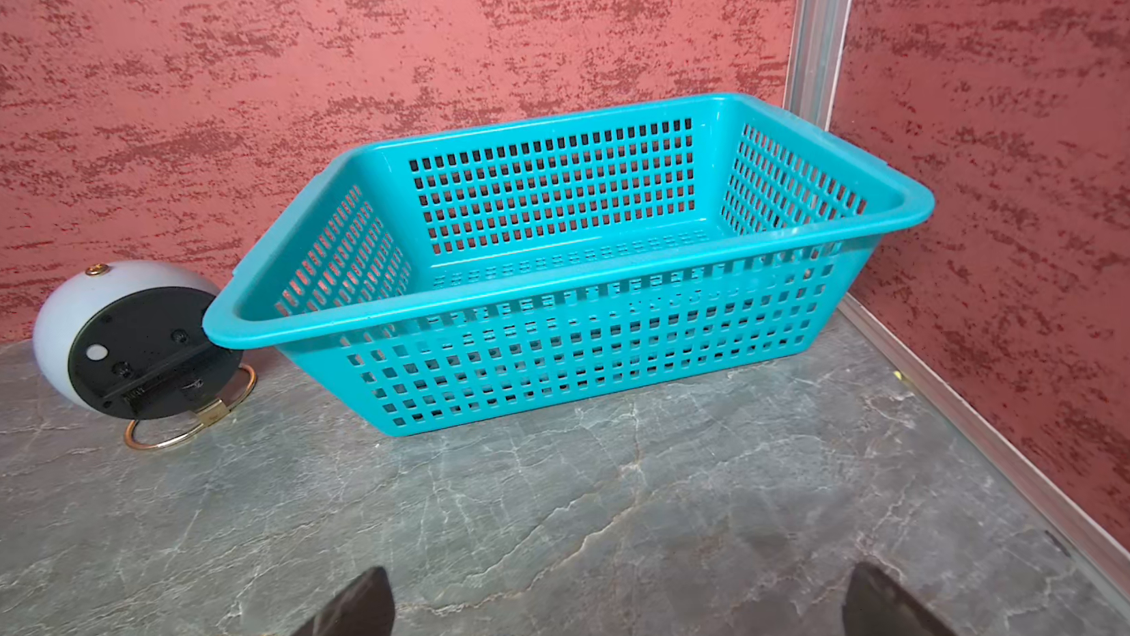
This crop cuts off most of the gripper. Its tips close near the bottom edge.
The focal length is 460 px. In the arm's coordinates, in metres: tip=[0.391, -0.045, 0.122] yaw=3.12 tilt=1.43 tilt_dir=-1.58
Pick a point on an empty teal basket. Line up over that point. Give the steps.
Empty teal basket: at (574, 361)
Where the gripper would land: below the image
Gap right in the image ~ -0.028 m
Gap up in the image ~ 0.153 m
Image right, in the arm's axes = (cos(yaw), sin(yaw)) = (cos(3.12), sin(3.12)) = (-1.000, 0.022)
Image up, in the arm's axes = (-sin(yaw), cos(yaw)) = (-0.022, -1.000)
Move = gap right * image right + gap up * image up = -0.028 * (-1.000, 0.022) + 0.153 * (-0.022, -1.000) = (0.025, -0.154) m
Target = tip + move = (0.391, -0.045) + (0.025, -0.154) = (0.416, -0.199) m
Distance to move = sqrt(0.025**2 + (-0.154)**2) = 0.156 m
Already lined up (within 0.02 m)? 0.156 >= 0.02, so no
